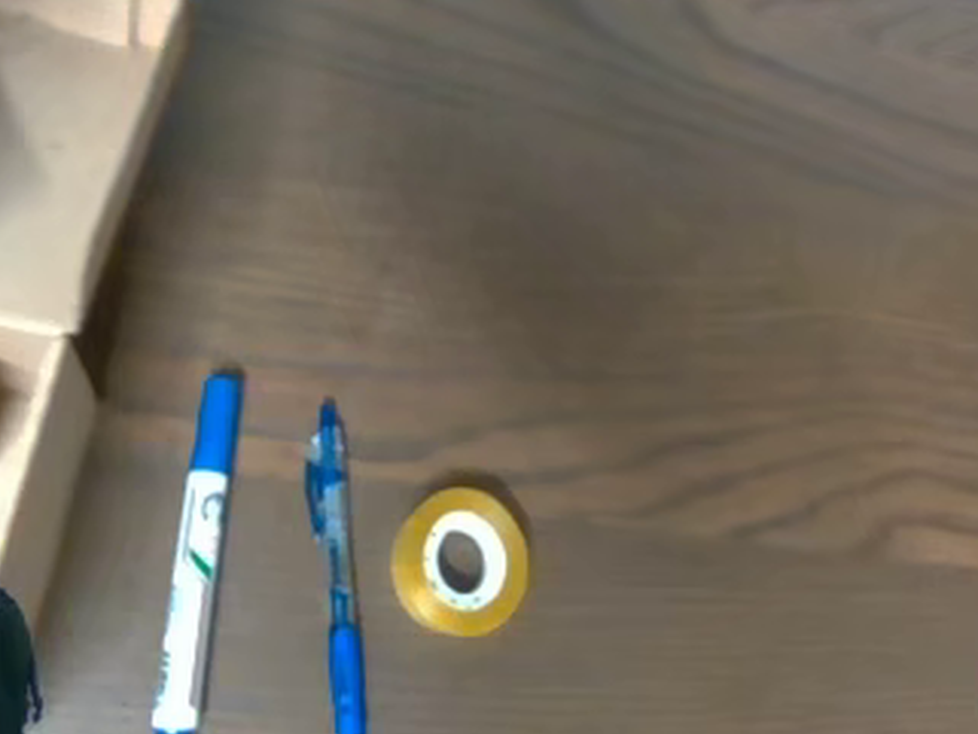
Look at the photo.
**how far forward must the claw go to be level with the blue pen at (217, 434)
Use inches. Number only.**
10.3

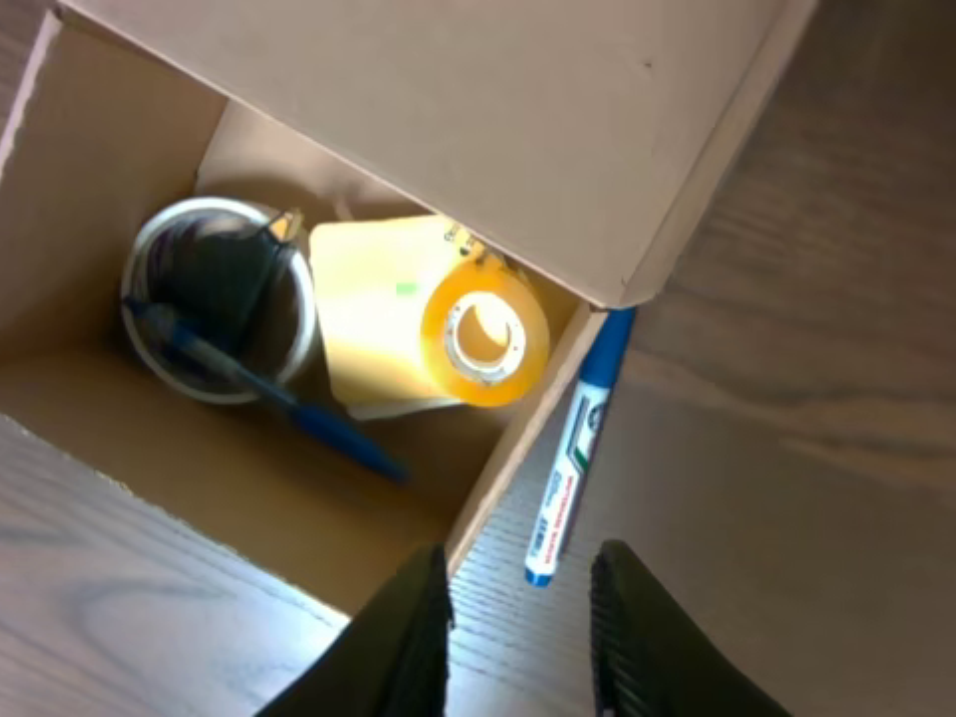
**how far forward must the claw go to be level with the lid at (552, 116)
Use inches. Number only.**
5.2

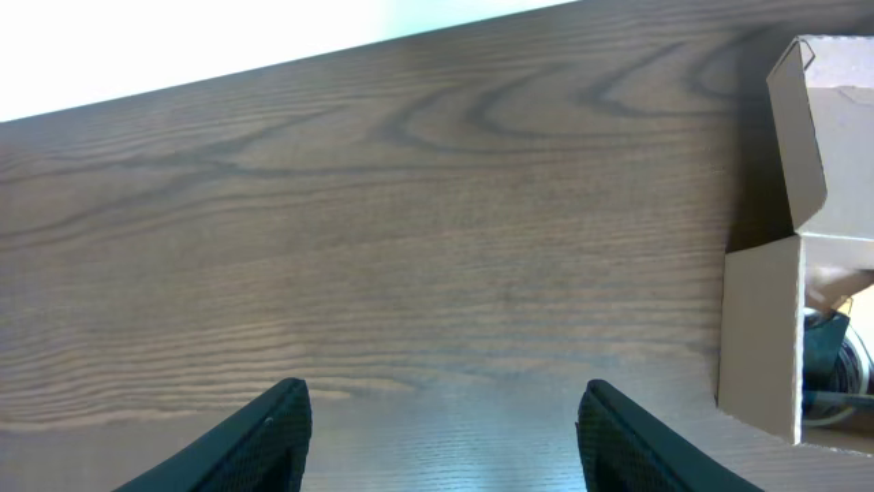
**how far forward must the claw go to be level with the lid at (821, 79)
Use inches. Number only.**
11.6

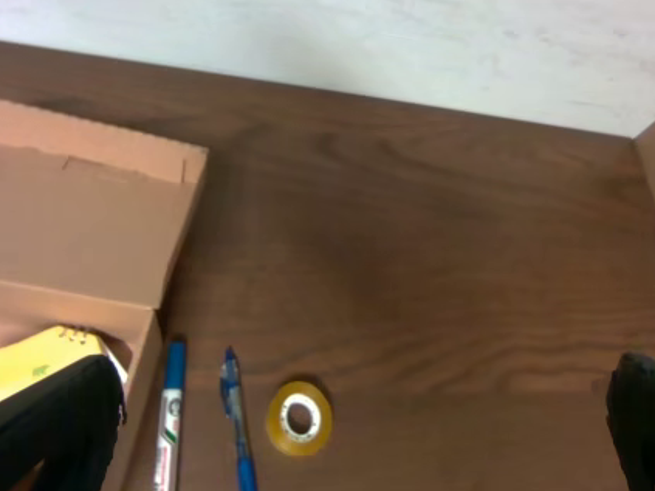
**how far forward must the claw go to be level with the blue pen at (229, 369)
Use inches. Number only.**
10.3

